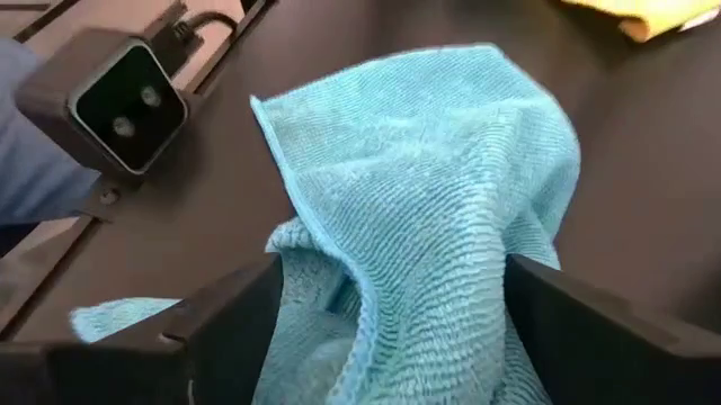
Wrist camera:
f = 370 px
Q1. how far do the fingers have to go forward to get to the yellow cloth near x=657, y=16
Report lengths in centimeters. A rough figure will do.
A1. 14 cm

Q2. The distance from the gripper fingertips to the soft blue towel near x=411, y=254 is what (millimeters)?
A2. 21 mm

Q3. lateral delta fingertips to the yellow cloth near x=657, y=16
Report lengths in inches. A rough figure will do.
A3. right 6 in

